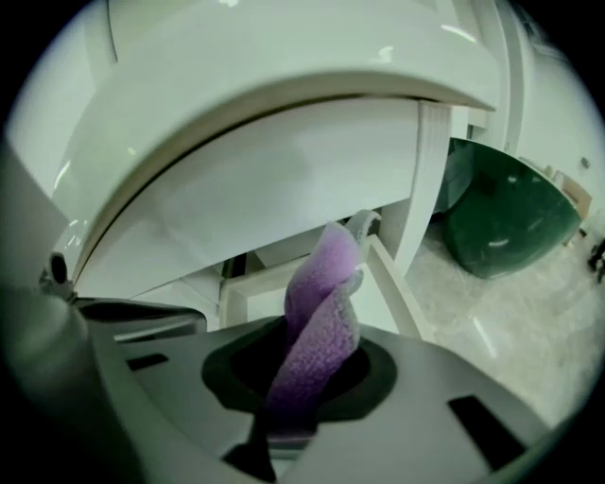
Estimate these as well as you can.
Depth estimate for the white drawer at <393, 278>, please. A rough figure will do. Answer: 16 cm
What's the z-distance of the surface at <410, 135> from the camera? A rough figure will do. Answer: 8 cm
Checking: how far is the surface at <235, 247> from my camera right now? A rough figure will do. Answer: 12 cm
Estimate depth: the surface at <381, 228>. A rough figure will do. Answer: 20 cm
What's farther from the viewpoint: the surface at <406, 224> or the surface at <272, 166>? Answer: the surface at <406, 224>
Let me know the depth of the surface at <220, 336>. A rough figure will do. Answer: 6 cm
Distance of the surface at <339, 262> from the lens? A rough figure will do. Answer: 10 cm
